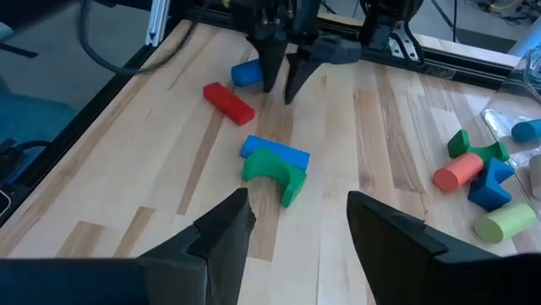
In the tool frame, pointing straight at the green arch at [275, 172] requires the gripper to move down.
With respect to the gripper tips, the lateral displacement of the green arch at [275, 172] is 1.1 centimeters left.
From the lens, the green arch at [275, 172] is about 29.6 centimeters away.
